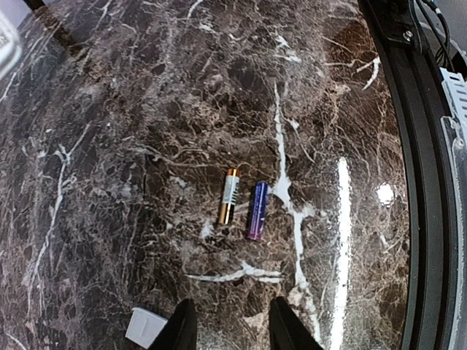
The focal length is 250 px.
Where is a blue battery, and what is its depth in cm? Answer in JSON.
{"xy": [255, 210], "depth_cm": 18.0}
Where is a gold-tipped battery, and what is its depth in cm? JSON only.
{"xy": [230, 195], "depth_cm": 18.6}
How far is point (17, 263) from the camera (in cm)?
20.3
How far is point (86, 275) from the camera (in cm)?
19.1
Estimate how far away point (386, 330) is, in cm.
14.6
